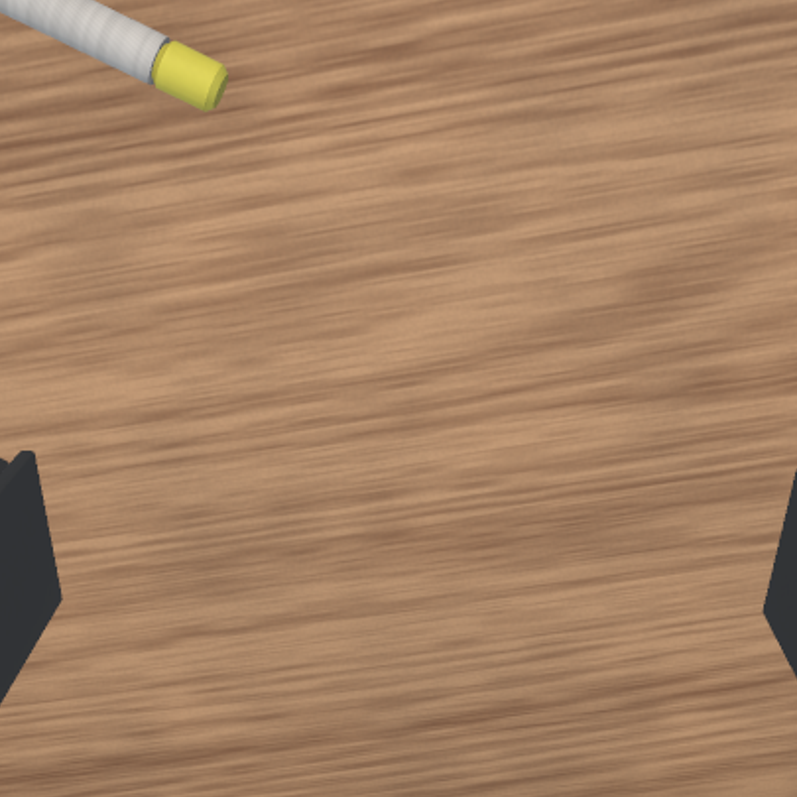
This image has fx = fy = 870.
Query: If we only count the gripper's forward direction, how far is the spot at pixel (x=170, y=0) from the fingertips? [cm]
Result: 5.0 centimeters
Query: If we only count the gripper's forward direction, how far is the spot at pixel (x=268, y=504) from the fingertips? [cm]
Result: 4.9 centimeters
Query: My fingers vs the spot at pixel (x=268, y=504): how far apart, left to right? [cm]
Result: left: 2.9 centimeters
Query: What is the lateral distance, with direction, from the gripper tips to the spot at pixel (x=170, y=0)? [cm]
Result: left: 3.6 centimeters
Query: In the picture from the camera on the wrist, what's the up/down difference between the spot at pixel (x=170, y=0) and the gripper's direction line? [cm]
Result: up: 5.8 centimeters
